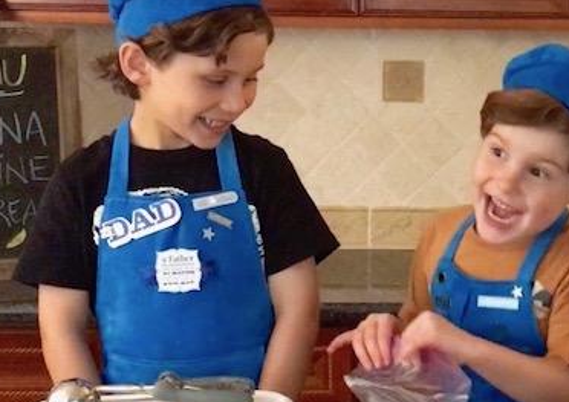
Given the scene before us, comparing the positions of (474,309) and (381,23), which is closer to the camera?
(474,309)

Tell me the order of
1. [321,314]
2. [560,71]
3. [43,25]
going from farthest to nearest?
1. [43,25]
2. [321,314]
3. [560,71]

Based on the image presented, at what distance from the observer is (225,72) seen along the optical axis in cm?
139

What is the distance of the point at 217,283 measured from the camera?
1.51 meters

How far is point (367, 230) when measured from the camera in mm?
2644

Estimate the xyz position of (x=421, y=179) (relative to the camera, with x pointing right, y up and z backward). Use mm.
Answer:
(326, 51, -2628)

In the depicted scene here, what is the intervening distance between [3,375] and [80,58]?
792 mm

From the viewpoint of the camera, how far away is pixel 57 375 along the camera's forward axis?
4.81 ft

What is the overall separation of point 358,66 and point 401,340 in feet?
4.73

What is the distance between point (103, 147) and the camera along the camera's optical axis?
155cm

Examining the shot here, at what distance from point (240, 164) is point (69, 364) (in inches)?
13.9

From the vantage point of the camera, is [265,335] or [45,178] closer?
[265,335]

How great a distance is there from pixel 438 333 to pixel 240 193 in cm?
41

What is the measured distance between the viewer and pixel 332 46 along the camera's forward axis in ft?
8.53

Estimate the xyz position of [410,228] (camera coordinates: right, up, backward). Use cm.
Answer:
(30, -7, -264)

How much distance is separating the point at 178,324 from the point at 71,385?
0.40 metres

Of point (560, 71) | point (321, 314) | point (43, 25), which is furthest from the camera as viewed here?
point (43, 25)

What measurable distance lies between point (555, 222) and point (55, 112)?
128cm

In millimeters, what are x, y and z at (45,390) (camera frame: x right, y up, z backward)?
(-462, -367, -2184)

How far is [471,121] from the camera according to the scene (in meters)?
2.60

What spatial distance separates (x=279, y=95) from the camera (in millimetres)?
2625

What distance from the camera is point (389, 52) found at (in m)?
2.59
